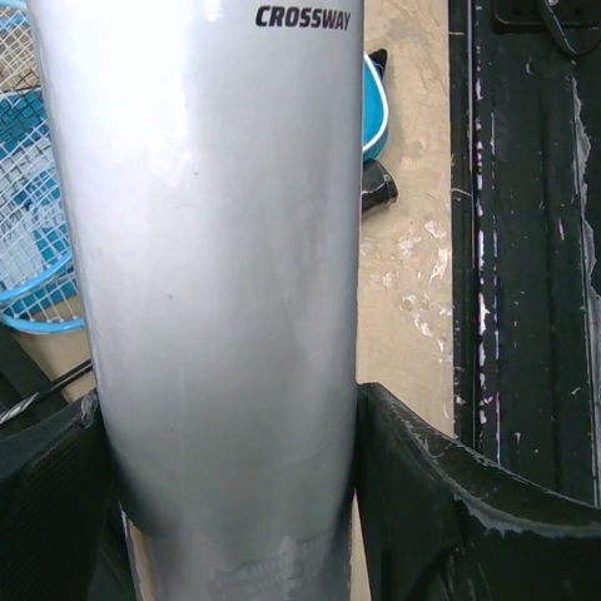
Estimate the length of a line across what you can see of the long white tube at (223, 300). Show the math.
True size ~ 5.2 cm
Edge pixels: (83, 300), (356, 300)
Apparent size = 356 - 83 = 273 px
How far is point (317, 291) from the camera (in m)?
0.098
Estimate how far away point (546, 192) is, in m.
0.332
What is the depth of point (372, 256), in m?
0.335
